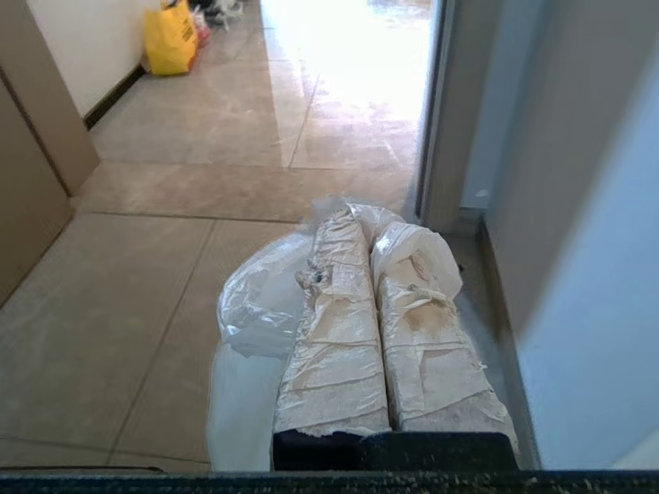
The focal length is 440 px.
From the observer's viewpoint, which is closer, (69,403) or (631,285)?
(631,285)

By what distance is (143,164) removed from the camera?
1.401m

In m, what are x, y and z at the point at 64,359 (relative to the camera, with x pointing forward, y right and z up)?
(0.899, -0.541, -0.229)

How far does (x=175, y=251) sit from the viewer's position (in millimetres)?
1116

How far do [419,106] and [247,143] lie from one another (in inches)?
25.00

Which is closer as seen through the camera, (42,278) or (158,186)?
(42,278)

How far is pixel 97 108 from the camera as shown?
161.4 cm

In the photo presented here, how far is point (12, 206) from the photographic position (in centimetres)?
101.2

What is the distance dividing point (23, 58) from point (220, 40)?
127.9 cm

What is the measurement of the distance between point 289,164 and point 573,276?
3.095 ft

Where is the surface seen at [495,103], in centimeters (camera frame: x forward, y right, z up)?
(89.1, 33.2, 28.8)

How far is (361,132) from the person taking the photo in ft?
4.915

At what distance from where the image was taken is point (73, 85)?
4.882 feet

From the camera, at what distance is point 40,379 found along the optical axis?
86.9cm

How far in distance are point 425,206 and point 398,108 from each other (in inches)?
25.83

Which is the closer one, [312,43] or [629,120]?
[629,120]

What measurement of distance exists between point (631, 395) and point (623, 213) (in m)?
0.196

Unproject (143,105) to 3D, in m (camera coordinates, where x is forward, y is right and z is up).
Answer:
(1.694, -0.712, 0.542)

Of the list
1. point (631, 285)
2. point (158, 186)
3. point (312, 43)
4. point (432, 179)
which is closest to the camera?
point (631, 285)

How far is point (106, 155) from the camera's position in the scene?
1446 millimetres

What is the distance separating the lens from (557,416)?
632 millimetres

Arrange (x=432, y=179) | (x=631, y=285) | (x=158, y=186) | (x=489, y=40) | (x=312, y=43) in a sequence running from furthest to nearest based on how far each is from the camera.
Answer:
(x=312, y=43) > (x=158, y=186) > (x=432, y=179) > (x=489, y=40) > (x=631, y=285)

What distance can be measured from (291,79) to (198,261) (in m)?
1.037
